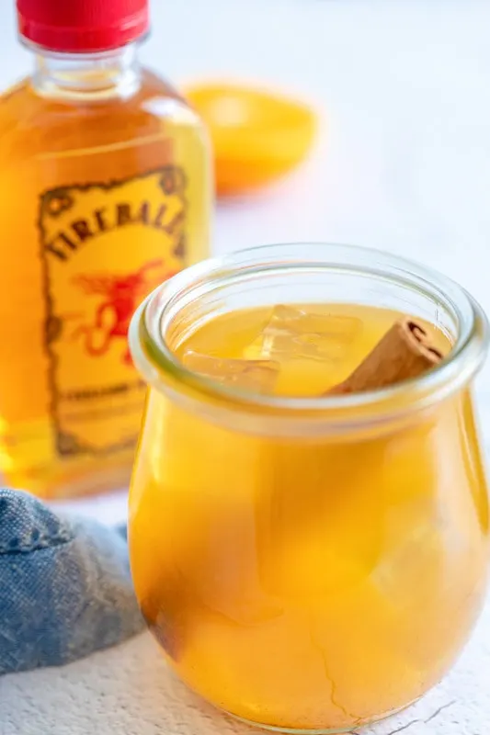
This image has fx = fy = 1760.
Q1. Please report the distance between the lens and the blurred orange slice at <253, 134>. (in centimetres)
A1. Around 60.5 cm.

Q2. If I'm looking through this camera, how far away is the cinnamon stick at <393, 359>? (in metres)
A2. It's roughly 0.366 m from the lens.

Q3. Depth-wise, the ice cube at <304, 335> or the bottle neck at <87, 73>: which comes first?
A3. I'd say the ice cube.

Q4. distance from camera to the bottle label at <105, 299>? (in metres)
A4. Roughly 0.475 m from the viewpoint.

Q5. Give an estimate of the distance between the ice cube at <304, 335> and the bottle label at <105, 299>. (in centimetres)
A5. ~9.9 cm

